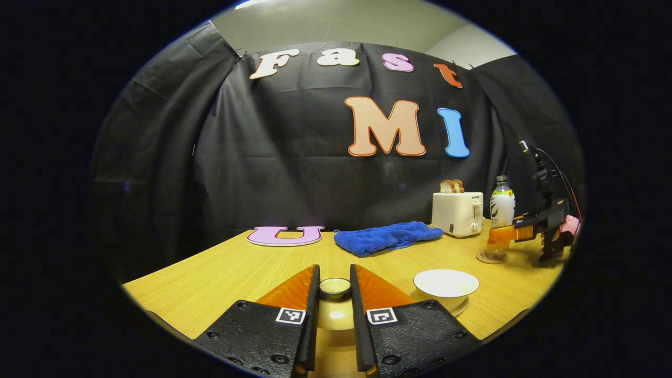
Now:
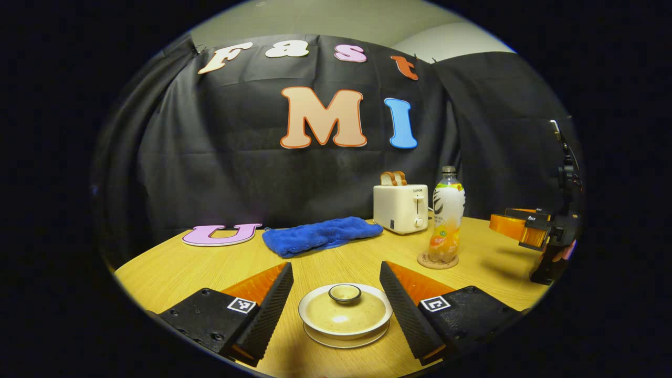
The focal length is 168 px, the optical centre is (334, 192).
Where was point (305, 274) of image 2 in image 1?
[385, 270]
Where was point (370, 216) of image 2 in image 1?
[429, 221]
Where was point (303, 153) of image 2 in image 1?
[368, 160]
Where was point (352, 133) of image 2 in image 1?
[412, 143]
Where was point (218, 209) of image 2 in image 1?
[280, 211]
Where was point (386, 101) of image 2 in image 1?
[439, 110]
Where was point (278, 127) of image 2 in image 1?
[344, 135]
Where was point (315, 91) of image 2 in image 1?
[375, 101]
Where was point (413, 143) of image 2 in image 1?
[467, 152]
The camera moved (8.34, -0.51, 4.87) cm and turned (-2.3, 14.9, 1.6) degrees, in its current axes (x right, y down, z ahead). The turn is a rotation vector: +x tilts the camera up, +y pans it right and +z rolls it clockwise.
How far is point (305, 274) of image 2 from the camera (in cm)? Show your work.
Same point in image 1: (385, 270)
Lens distortion: too large to triangulate
Estimated depth ~ 27.7 cm
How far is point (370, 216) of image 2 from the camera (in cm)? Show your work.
Same point in image 1: (429, 221)
Lens distortion: too large to triangulate
Estimated depth ~ 72.2 cm
